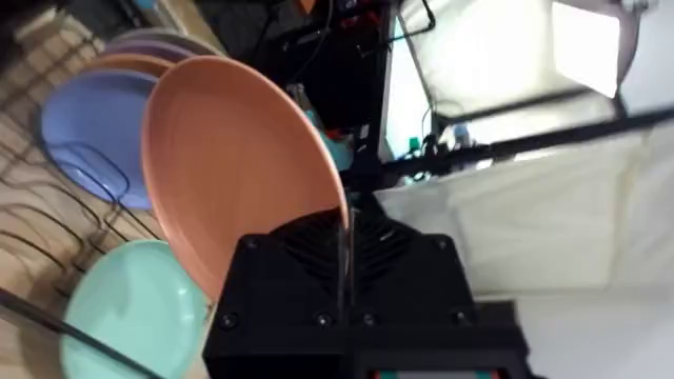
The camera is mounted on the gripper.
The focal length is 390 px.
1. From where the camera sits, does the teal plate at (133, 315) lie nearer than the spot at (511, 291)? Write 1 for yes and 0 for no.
1
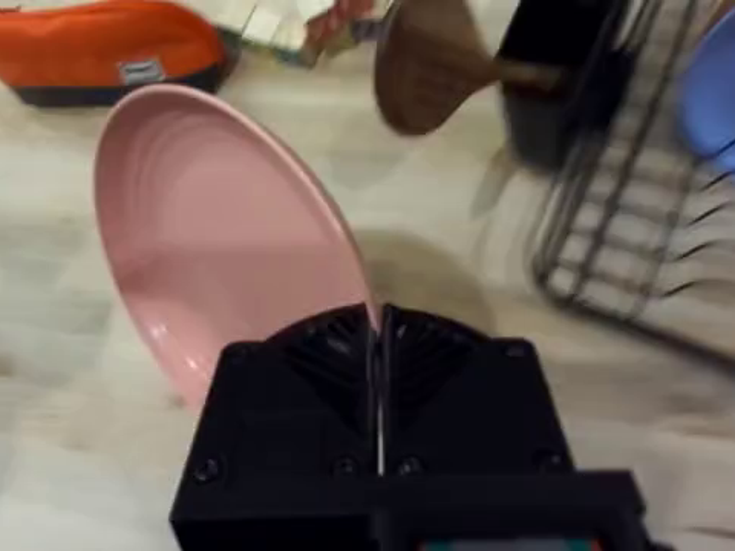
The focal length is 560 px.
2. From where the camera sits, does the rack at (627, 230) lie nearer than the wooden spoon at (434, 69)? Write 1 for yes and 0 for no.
0
